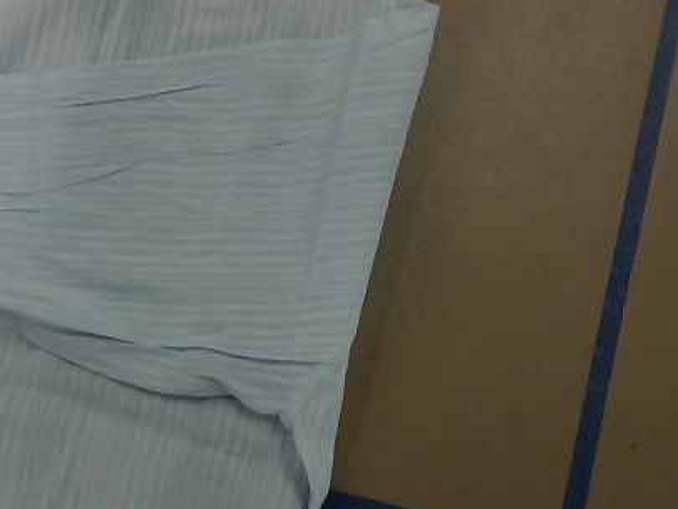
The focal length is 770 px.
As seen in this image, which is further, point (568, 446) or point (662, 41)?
point (662, 41)

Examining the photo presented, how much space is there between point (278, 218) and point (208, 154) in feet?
0.15

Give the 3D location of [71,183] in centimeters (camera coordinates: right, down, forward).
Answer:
(-12.7, -3.4, 35.9)

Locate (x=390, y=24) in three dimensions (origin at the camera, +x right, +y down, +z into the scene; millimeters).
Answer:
(24, -108, 366)

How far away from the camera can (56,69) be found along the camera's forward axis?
37.0 centimetres

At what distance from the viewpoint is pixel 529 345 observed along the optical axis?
364 millimetres

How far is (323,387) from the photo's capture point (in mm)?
343

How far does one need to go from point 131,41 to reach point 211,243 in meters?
0.11

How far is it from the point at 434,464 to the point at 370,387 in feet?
0.15

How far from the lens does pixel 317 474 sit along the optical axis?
0.34 meters

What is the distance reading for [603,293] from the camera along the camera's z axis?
0.37 m

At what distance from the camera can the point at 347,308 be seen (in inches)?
13.75

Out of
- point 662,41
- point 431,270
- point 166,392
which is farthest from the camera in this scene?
point 662,41

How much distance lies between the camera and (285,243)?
359 millimetres

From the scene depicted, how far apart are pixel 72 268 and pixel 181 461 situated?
0.332ft

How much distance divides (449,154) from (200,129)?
121 millimetres

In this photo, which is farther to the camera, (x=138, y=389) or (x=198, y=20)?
(x=198, y=20)

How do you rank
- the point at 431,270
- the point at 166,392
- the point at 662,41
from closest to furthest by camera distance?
the point at 166,392 < the point at 431,270 < the point at 662,41

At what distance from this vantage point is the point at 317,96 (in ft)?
1.23

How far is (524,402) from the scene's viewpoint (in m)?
0.36

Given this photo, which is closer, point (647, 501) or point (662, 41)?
point (647, 501)

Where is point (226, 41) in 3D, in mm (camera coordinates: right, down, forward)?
(-55, -105, 377)

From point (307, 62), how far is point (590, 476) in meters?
0.23
